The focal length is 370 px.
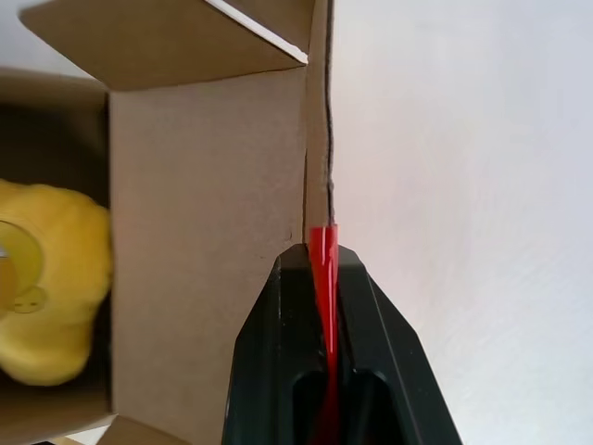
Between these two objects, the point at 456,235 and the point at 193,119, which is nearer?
the point at 193,119

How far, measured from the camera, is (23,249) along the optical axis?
143mm

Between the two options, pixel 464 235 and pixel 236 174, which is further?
pixel 464 235

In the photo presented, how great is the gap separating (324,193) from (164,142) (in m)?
0.110

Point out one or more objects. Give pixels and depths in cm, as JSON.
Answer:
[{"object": "red tape", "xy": [322, 270], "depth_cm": 6.7}]

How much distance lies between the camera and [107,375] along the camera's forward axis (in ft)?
0.554

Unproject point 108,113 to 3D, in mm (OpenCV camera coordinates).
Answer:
(-89, -53, 179)

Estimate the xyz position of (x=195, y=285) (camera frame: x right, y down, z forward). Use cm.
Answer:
(-3.7, 2.5, 14.4)

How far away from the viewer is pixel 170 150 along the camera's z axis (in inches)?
6.09

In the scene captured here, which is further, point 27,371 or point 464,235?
point 464,235

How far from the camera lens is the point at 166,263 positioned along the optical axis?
15.3 cm

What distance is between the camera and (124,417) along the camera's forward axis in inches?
6.10

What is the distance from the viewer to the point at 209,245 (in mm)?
143

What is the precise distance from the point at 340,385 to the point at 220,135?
0.359ft

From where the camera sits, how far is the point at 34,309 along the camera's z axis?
14.6 centimetres

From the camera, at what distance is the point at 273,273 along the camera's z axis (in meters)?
0.076

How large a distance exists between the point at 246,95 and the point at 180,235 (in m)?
0.062

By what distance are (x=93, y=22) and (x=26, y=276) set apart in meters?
0.099
